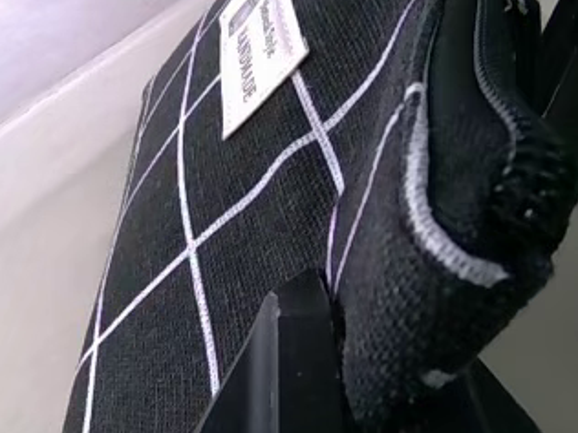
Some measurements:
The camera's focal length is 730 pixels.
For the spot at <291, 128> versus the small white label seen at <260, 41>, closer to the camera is the spot at <291, 128>.
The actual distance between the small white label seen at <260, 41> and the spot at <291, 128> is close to 3.3 centimetres.
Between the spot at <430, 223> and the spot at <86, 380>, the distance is 10.4 centimetres.
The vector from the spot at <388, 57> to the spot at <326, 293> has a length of 4.3 centimetres.
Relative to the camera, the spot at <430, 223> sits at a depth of 6.4 centimetres.
